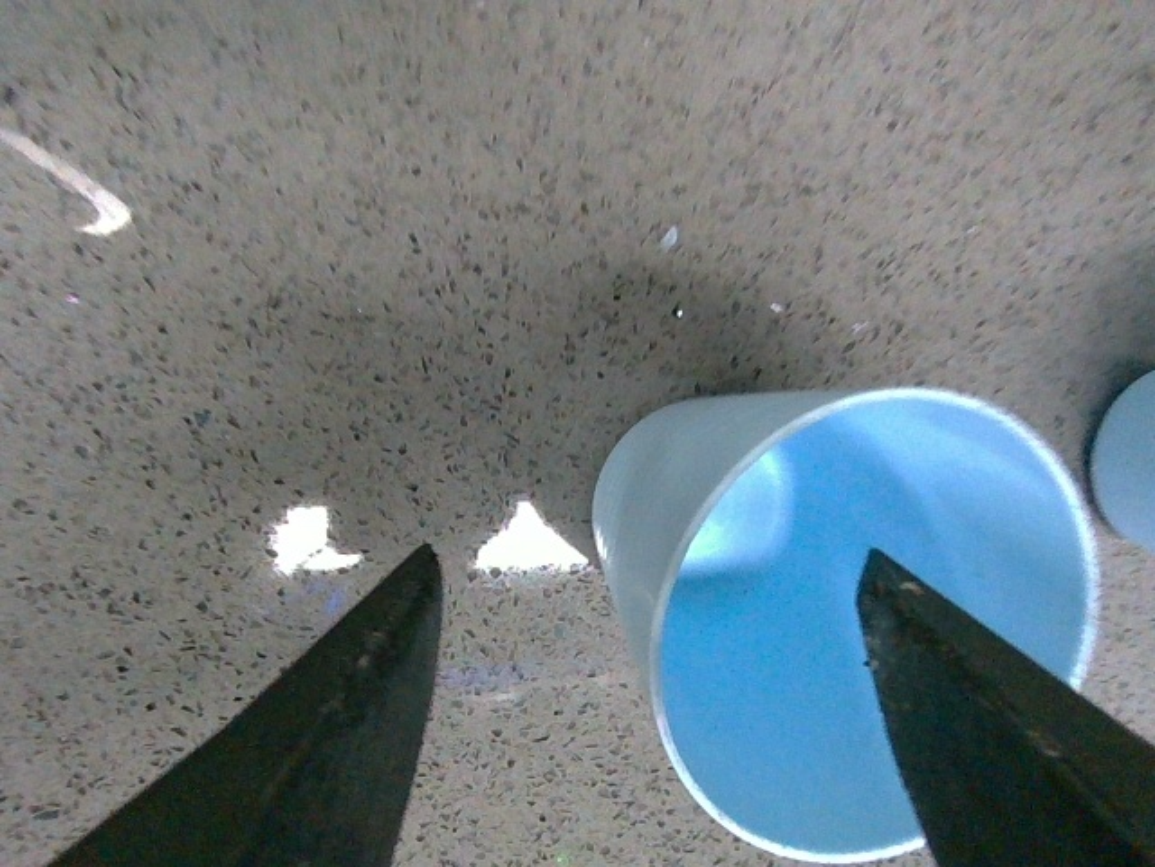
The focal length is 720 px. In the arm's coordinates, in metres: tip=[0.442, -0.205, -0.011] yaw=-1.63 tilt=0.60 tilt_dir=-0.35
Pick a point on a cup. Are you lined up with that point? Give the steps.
Cup: at (1125, 441)
Spot straight below the gripper: (645, 573)
Error right in the picture ≈ 0.162 m
Error up in the picture ≈ 0.028 m
Picture right, in the arm's axes = (cos(yaw), sin(yaw)) = (cos(-1.63), sin(-1.63)) = (-0.059, -0.998)
Picture up, in the arm's axes = (-sin(yaw), cos(yaw)) = (0.998, -0.059)
Move = error right × picture right + error up × picture up = 0.162 × (-0.059, -0.998) + 0.028 × (0.998, -0.059) = (0.018, -0.163) m
Goal = tip + move = (0.442, -0.205) + (0.018, -0.163) = (0.460, -0.368) m
Length of the move = √(0.018² + (-0.163)²) = 0.164 m
Lined up (within 0.02 m)? 0.164 ≥ 0.02, so no
